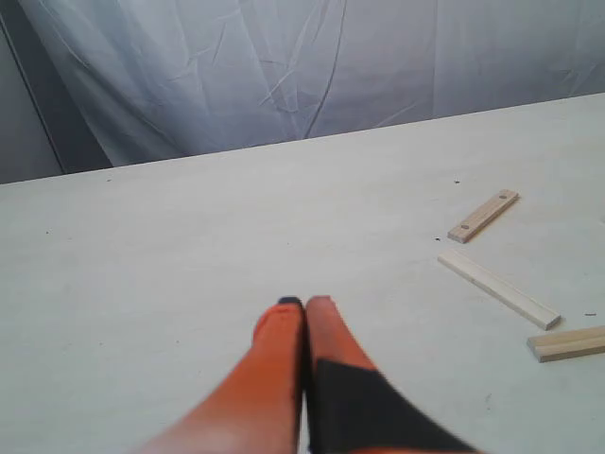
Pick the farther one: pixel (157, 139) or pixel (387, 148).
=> pixel (157, 139)
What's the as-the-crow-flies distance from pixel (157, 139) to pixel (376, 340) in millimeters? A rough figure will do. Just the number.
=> 638
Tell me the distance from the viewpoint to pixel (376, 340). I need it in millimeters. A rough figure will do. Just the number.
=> 363
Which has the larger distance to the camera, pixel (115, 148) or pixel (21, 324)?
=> pixel (115, 148)
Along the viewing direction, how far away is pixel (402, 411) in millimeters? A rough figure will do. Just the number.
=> 69
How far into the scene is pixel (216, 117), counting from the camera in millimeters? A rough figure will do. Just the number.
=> 825
